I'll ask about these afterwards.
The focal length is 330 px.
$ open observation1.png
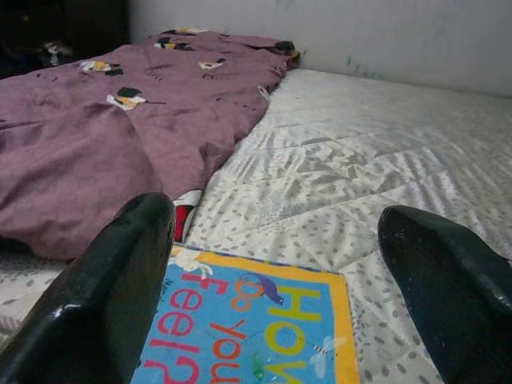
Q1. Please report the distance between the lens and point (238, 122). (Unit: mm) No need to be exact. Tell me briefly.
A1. Along the camera's viewing axis, point (238, 122) is 660 millimeters out.

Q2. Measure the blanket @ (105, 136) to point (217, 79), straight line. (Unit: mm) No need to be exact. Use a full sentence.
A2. In the real scene, the blanket @ (105, 136) and point (217, 79) are separated by 622 millimeters, point to point.

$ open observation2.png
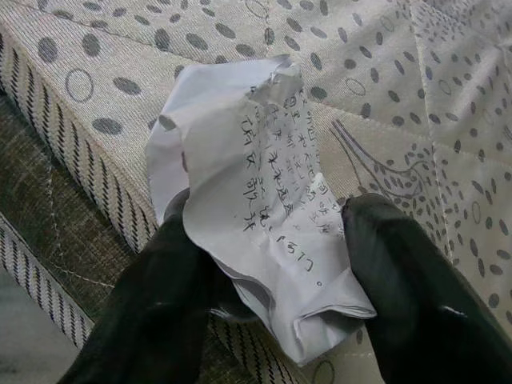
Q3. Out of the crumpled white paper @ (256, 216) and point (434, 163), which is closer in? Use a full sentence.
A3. The nearer to the camera, of the crumpled white paper @ (256, 216) and point (434, 163), is the crumpled white paper @ (256, 216).

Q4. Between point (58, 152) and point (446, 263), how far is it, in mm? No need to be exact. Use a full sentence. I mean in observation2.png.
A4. The segment joining point (446, 263) and point (58, 152) has a length of 103 millimeters.

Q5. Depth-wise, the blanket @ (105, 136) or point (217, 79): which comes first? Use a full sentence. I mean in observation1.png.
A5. Of the blanket @ (105, 136) and point (217, 79), the lower depth value goes to the blanket @ (105, 136).

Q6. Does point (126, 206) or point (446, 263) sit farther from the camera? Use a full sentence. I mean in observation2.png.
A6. Out of point (126, 206) and point (446, 263), the one further from the camera is point (126, 206).

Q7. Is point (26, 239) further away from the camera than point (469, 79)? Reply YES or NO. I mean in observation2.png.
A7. NO

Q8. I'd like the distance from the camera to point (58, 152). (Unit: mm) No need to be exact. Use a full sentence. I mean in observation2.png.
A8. Relative to the camera, point (58, 152) sits at a depth of 95 millimeters.

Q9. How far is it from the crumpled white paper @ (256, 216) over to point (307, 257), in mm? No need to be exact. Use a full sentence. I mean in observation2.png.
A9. The direct distance between the crumpled white paper @ (256, 216) and point (307, 257) works out to 18 millimeters.

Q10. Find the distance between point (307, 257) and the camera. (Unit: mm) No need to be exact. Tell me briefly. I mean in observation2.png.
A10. The camera sees point (307, 257) at a depth of 90 millimeters.

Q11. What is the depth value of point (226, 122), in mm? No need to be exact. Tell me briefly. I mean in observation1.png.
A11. Along the camera's viewing axis, point (226, 122) is 641 millimeters out.

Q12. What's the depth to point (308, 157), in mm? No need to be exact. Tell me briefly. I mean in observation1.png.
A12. Looking through the camera, point (308, 157) is about 581 millimeters away.

